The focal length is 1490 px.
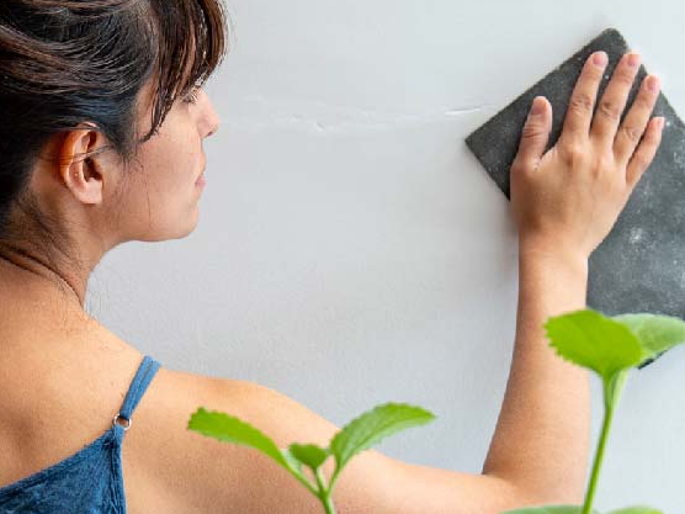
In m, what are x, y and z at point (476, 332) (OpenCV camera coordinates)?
(0.12, 0.07, 1.37)

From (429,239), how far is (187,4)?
1.10ft

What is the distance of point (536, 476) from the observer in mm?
1189

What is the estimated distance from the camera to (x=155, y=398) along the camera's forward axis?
3.62 ft

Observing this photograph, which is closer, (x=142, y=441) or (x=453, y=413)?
(x=142, y=441)

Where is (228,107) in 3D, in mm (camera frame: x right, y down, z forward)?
(-105, -137, 1372)

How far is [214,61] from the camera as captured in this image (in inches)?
48.3

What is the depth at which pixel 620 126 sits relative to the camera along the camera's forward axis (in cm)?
134

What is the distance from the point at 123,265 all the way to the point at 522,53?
41 centimetres

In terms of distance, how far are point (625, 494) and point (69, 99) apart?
0.65 meters

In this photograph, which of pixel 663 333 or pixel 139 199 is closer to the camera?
pixel 663 333

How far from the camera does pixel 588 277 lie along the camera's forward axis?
4.42 feet

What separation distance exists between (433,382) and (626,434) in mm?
184

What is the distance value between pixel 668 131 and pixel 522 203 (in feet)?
0.48

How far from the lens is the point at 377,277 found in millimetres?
1377

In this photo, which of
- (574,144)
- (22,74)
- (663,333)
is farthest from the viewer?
(574,144)

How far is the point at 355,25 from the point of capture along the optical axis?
1355mm

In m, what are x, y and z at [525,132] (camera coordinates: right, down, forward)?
(0.16, -0.11, 1.35)

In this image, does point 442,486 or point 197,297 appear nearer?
point 442,486

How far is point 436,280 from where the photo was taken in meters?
1.37

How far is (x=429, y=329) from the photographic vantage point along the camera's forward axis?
1375 mm

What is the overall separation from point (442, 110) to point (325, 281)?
0.19 m

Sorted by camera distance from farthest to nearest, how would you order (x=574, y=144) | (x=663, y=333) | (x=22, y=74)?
(x=574, y=144) → (x=22, y=74) → (x=663, y=333)
